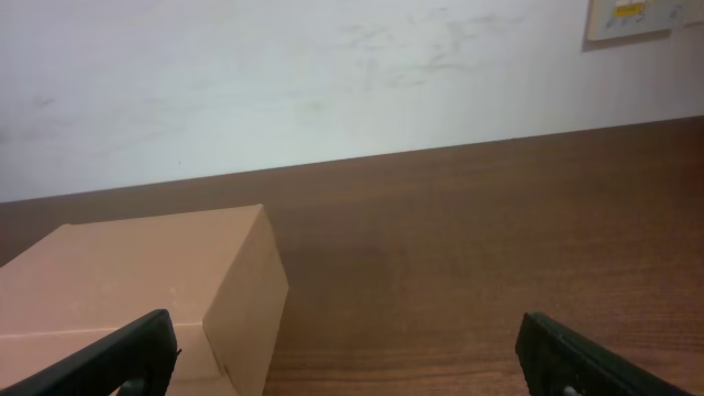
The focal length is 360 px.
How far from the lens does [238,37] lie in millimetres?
540

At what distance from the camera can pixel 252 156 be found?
2.087 feet

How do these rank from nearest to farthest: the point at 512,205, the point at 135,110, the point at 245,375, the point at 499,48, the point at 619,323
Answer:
1. the point at 245,375
2. the point at 619,323
3. the point at 512,205
4. the point at 499,48
5. the point at 135,110

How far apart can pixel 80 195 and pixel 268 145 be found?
1.238 ft

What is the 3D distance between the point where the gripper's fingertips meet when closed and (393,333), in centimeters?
21.9

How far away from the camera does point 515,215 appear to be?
0.412 meters

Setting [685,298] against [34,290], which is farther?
[685,298]

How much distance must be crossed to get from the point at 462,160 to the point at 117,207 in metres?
0.570

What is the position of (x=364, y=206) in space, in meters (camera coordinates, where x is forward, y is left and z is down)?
(0.478, -0.021, 0.013)

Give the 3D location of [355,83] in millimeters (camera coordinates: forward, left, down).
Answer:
(569, -11, -181)

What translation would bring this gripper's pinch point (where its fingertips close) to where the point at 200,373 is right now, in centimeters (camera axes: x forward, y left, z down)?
(11.2, 8.6, 6.8)

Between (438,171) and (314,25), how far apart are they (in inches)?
11.23

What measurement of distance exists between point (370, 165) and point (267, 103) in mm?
197

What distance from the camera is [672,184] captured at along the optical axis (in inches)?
16.58

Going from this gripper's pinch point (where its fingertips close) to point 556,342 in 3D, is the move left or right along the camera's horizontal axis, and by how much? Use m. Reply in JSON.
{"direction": "right", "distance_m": 0.046}

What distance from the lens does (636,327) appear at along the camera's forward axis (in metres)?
0.268

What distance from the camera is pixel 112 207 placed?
594 millimetres

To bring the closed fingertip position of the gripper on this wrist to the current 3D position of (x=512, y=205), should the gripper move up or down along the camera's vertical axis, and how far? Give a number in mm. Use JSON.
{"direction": "up", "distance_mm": 25}

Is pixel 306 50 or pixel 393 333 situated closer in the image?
pixel 393 333

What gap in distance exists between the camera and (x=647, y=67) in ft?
1.773

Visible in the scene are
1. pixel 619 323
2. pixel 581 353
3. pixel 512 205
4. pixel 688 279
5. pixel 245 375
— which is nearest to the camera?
pixel 581 353

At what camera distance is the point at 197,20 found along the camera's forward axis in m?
0.530

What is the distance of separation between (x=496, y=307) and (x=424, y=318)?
0.206ft

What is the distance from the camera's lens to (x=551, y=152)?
21.18 inches

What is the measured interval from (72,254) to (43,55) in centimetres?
46.8

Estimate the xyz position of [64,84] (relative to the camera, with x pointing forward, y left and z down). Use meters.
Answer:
(0.582, 0.469, -0.186)
